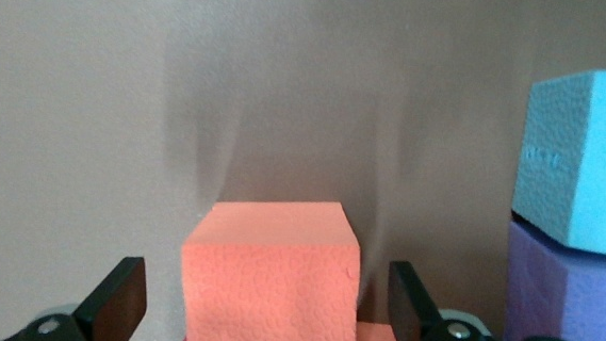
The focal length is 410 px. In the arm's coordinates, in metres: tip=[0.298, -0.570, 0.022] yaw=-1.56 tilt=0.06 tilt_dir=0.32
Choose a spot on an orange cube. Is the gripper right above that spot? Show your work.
Orange cube: at (269, 287)
Where the gripper would land: (268, 282)
Error right in the image ≈ 0.003 m
Error up in the image ≈ 0.012 m
Image right, in the arm's axes = (cos(yaw), sin(yaw)) = (cos(-1.56), sin(-1.56)) = (0.011, -1.000)
Image up, in the arm's axes = (-sin(yaw), cos(yaw)) = (1.000, 0.011)
Move = error right × image right + error up × image up = 0.003 × (0.011, -1.000) + 0.012 × (1.000, 0.011) = (0.012, -0.003) m
Goal = tip + move = (0.298, -0.570) + (0.012, -0.003) = (0.310, -0.573) m
Length of the move = √(0.012² + (-0.003)²) = 0.012 m
Lined up (within 0.02 m)? 0.012 < 0.02, so yes
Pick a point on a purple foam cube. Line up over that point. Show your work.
Purple foam cube: at (573, 293)
Where the gripper would land: (268, 282)
Error right in the image ≈ 0.101 m
Error up in the image ≈ 0.008 m (measured in the arm's xy plane; from this camera angle, the point appears below the landing spot)
Image right, in the arm's axes = (cos(yaw), sin(yaw)) = (cos(-1.56), sin(-1.56)) = (0.011, -1.000)
Image up, in the arm's axes = (-sin(yaw), cos(yaw)) = (1.000, 0.011)
Move = error right × image right + error up × image up = 0.101 × (0.011, -1.000) + 0.008 × (1.000, 0.011) = (0.009, -0.101) m
Goal = tip + move = (0.298, -0.570) + (0.009, -0.101) = (0.307, -0.671) m
Length of the move = √(0.009² + (-0.101)²) = 0.101 m
Lined up to begin with (within 0.02 m)? 0.101 ≥ 0.02, so no
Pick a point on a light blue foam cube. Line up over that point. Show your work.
Light blue foam cube: at (576, 159)
Where the gripper would land: (268, 282)
Error right in the image ≈ 0.107 m
Error up in the image ≈ 0.050 m
Image right, in the arm's axes = (cos(yaw), sin(yaw)) = (cos(-1.56), sin(-1.56)) = (0.011, -1.000)
Image up, in the arm's axes = (-sin(yaw), cos(yaw)) = (1.000, 0.011)
Move = error right × image right + error up × image up = 0.107 × (0.011, -1.000) + 0.050 × (1.000, 0.011) = (0.051, -0.106) m
Goal = tip + move = (0.298, -0.570) + (0.051, -0.106) = (0.349, -0.676) m
Length of the move = √(0.051² + (-0.106)²) = 0.118 m
Lined up to begin with (within 0.02 m)? 0.118 ≥ 0.02, so no
